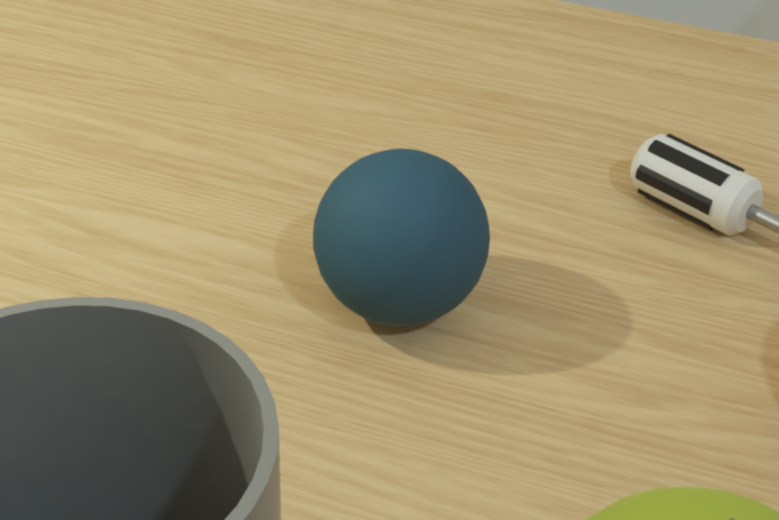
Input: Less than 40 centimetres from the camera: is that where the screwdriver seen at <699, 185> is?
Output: No
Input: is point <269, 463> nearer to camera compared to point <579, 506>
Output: Yes
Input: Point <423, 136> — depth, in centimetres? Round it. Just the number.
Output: 55
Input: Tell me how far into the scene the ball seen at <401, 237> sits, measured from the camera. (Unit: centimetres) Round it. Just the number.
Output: 42
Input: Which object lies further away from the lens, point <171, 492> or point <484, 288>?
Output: point <484, 288>
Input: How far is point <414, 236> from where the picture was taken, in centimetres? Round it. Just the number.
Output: 42
